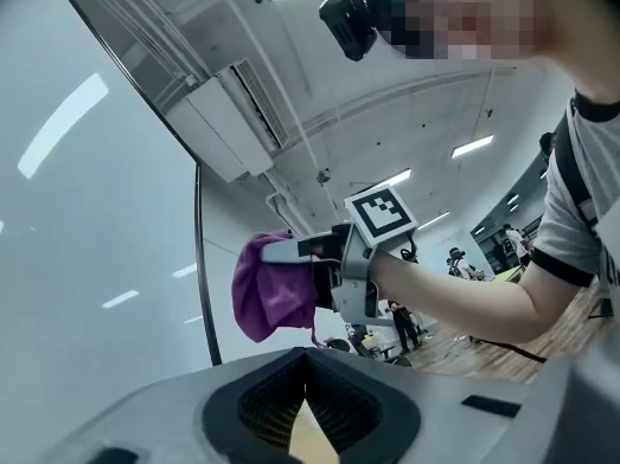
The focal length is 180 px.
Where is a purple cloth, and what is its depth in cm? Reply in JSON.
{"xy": [272, 297], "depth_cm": 22.0}
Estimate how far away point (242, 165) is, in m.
1.566
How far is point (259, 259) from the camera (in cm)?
23.8
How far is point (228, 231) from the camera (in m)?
1.666
